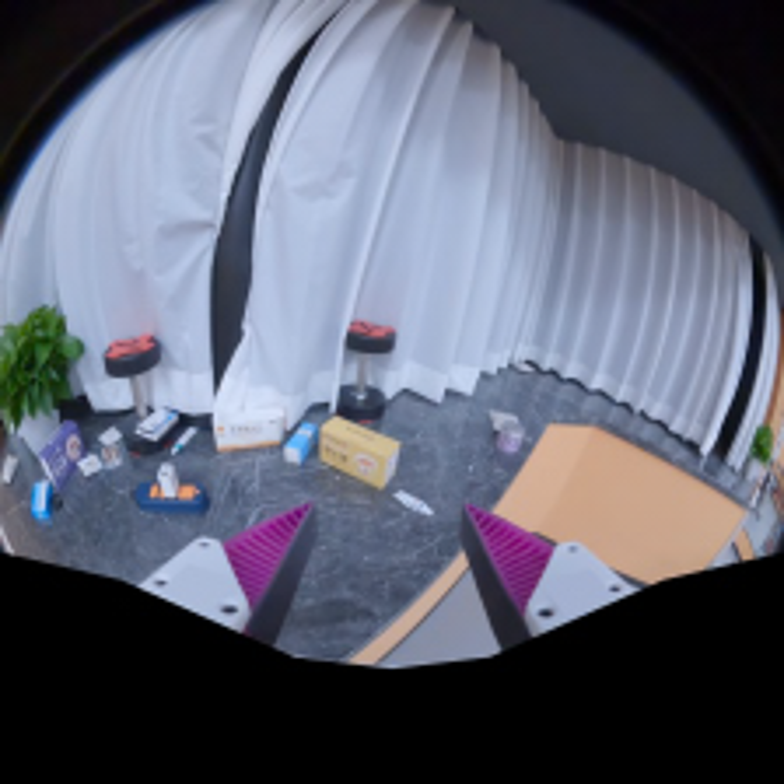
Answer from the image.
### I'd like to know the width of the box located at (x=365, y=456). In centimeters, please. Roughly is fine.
11 cm

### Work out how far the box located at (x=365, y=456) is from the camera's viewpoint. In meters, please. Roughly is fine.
0.64 m

